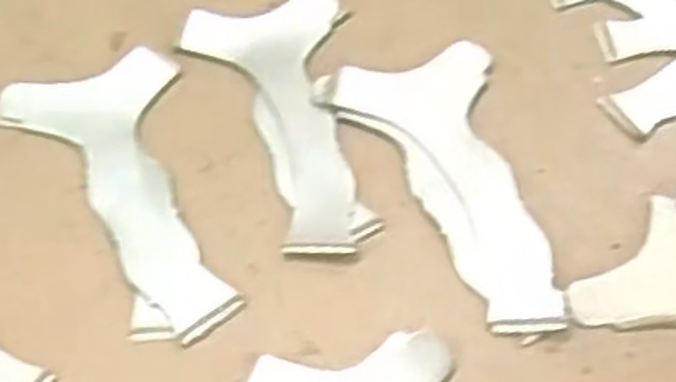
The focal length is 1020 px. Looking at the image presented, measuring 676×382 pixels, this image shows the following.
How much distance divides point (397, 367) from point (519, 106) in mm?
178

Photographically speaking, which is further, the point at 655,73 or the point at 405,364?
the point at 655,73

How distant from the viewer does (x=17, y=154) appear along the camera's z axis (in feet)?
1.731

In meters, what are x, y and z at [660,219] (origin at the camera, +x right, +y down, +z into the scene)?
(0.160, 0.014, 0.510)

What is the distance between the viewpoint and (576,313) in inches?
18.80

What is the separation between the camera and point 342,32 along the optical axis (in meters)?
0.597

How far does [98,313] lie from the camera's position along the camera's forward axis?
0.470 metres

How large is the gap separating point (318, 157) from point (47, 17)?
0.196m

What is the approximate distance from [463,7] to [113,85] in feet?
0.695

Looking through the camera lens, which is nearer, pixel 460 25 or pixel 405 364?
pixel 405 364

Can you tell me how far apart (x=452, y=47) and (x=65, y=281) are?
0.828ft

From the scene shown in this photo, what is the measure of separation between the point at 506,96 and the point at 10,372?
0.296 m

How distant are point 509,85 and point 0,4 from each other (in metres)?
0.306

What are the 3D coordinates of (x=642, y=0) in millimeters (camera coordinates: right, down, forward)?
(183, -114, 621)

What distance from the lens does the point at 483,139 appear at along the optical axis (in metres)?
0.546

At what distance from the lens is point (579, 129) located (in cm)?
55.1

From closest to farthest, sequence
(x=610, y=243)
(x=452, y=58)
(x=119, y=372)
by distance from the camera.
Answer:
1. (x=119, y=372)
2. (x=610, y=243)
3. (x=452, y=58)

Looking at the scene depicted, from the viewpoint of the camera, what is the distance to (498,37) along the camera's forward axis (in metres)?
0.595

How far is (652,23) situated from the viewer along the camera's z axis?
607 millimetres

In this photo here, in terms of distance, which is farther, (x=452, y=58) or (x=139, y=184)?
(x=452, y=58)

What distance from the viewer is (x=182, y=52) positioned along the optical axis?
1.896ft

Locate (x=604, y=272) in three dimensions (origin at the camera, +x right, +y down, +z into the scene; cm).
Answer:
(12.8, 3.9, 49.2)

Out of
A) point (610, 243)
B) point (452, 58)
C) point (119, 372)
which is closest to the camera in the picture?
point (119, 372)
